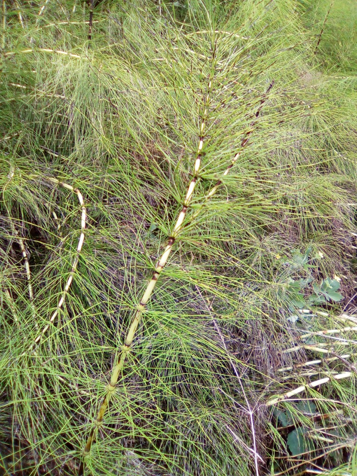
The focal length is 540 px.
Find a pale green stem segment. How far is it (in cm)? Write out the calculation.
Location: (73, 265)
Edge pixels: (25, 354), (78, 190)
Apparent span = √((78 − 25)² + (354 − 190)²) = 172 px
Real span ≈ 40.9 cm
Depth = focal length × real span / apparent span = 540 × 40.9 / 172 = 128.4 cm
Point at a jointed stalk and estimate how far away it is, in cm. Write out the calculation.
Location: (153, 280)
Edge pixels: (81, 474), (213, 52)
Apparent span = √((213 − 81)² + (474 − 52)²) = 442 px
Real span ≈ 81.7 cm
Depth = focal length × real span / apparent span = 540 × 81.7 / 442 = 99.8 cm
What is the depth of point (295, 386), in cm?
149.6
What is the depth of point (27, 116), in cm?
153.8
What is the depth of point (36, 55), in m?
1.551
